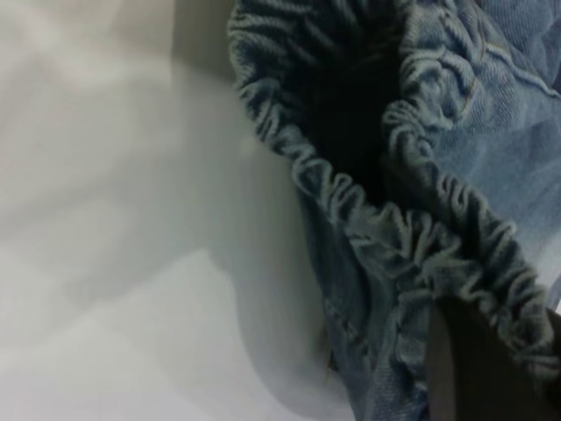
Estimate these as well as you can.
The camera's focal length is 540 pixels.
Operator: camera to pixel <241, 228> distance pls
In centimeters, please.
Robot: 19.6 cm
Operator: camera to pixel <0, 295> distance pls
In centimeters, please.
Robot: 14.2 cm
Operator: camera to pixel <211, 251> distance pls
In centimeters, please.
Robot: 19.1 cm
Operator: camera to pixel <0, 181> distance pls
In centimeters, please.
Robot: 13.2 cm
